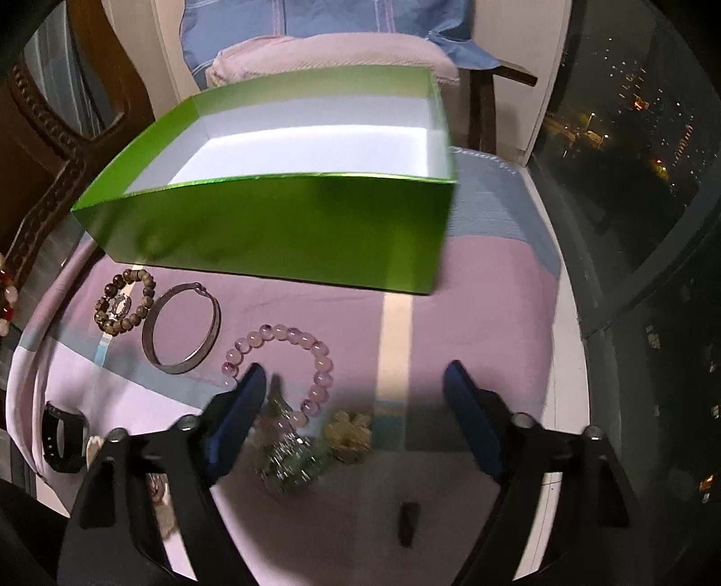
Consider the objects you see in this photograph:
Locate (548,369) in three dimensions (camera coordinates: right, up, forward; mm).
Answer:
(108, -43, 124)

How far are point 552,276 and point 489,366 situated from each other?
4.19 inches

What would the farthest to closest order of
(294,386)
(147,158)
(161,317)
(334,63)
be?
(334,63) > (147,158) > (161,317) > (294,386)

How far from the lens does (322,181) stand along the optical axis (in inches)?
3.64

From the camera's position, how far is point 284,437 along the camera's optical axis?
11.1cm

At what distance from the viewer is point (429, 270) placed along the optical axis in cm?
12.7

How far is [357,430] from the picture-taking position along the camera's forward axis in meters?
0.107

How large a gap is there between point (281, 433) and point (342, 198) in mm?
104

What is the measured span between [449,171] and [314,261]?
3.06 inches

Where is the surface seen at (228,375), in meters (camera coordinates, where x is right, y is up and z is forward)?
(-0.066, -0.043, 0.129)

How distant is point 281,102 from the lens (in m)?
0.236

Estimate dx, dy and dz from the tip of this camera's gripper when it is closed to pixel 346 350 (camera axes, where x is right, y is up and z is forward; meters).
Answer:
(-0.006, 0.008, 0.005)

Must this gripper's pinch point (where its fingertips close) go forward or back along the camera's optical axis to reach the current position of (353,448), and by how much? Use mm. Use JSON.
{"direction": "back", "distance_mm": 25}

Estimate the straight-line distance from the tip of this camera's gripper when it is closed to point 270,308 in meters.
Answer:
0.059

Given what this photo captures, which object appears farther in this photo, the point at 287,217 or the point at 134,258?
the point at 134,258

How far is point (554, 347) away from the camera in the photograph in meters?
0.553

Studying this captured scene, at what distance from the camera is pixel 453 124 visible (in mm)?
866

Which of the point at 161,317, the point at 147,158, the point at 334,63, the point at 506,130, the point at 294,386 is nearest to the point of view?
the point at 294,386

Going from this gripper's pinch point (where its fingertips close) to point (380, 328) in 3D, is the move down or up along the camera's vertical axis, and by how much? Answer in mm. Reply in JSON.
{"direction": "up", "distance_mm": 19}

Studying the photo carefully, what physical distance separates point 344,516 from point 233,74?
1.517 feet

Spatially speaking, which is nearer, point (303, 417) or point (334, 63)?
point (303, 417)

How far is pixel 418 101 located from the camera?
0.711 feet

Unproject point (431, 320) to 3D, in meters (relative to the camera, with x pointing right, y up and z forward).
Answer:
(0.039, -0.014, 0.139)

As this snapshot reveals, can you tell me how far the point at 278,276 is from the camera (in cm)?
15.5

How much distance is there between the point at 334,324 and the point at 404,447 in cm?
7.1

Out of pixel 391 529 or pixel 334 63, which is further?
pixel 334 63

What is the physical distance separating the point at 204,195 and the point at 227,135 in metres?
0.240
